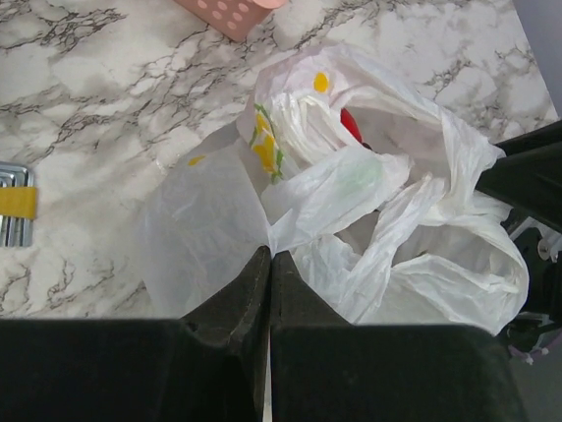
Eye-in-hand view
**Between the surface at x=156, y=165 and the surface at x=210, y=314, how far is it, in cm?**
Roughly 26.2 centimetres.

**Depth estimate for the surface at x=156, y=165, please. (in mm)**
Roughly 324 millimetres.

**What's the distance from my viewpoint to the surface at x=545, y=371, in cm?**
Roughly 51.9 centimetres.

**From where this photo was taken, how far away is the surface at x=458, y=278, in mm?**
Roughly 205 millimetres.

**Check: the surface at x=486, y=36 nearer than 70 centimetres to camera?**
Yep.

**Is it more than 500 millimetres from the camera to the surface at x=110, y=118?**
Nope.

